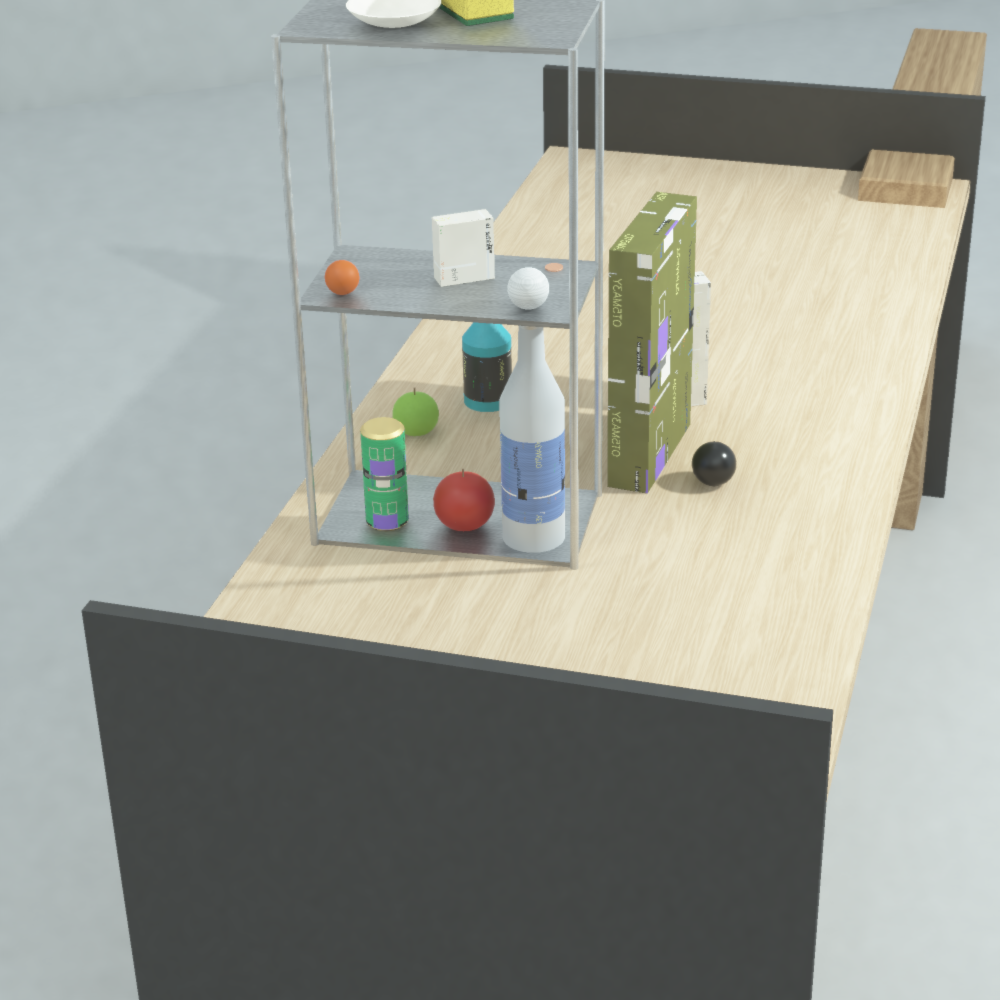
Q: Distance from the can seen at (384, 473) to the spot at pixel (733, 314) in centimetres?
A: I get 79 centimetres.
Q: the camera and the spot at pixel (733, 314) less than 500 centimetres apart?
A: yes
Q: i need the depth for the box seen at (463, 247)
In centimetres, please.
A: 235 centimetres from the camera.
Q: The can seen at (384, 473) — depth in centimetres?
A: 246 centimetres, roughly.
Q: which is nearer, the bowl seen at (392, 11) or the spot at pixel (485, 407)
A: Going with the bowl seen at (392, 11).
Q: The ball seen at (528, 288) is how far from the camera in centimetres?
A: Depth: 228 centimetres.
